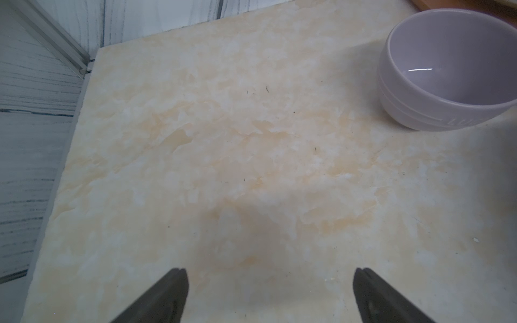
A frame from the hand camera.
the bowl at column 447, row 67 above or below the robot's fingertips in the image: Above.
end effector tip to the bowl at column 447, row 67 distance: 25.7 cm.
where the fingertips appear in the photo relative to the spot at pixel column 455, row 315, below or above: Above.
